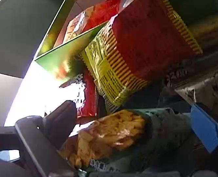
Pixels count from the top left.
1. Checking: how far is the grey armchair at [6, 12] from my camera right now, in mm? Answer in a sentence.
That's 655 millimetres.
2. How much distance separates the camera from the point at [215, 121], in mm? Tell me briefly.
94 millimetres or so.
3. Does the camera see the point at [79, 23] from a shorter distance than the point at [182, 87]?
Nope.
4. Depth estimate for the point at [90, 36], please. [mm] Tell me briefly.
Roughly 302 millimetres from the viewpoint.
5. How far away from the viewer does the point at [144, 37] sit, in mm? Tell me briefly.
Depth: 219 millimetres.
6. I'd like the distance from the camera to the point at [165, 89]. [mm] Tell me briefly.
Roughly 224 millimetres from the viewpoint.
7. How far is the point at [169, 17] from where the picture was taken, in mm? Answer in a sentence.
Its depth is about 210 millimetres.
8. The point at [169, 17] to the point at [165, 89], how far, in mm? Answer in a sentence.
I'd say 67 millimetres.
